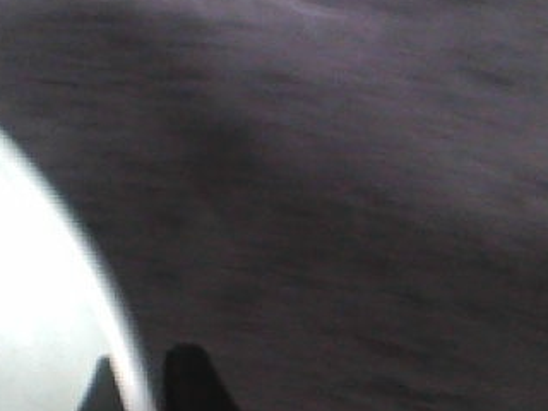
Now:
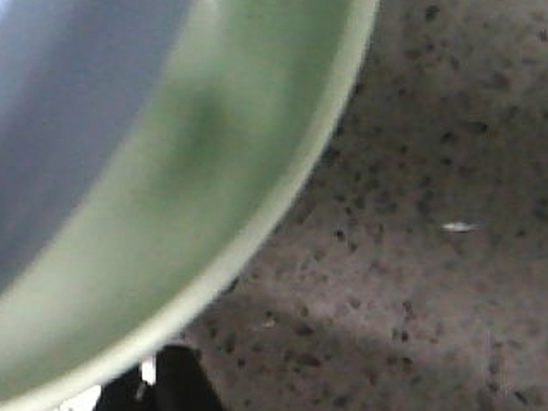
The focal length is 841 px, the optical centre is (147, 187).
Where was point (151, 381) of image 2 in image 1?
on the gripper
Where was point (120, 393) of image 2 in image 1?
on the gripper
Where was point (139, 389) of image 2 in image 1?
on the gripper
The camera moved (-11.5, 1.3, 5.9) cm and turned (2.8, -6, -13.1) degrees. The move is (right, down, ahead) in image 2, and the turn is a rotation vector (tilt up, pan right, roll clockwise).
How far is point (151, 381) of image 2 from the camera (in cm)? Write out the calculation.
Same point in image 1: it moves with the camera, so can't triangulate
Depth by eye ≈ 10.4 cm
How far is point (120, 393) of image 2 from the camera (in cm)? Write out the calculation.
Same point in image 1: it moves with the camera, so can't triangulate
Depth by eye ≈ 9.9 cm
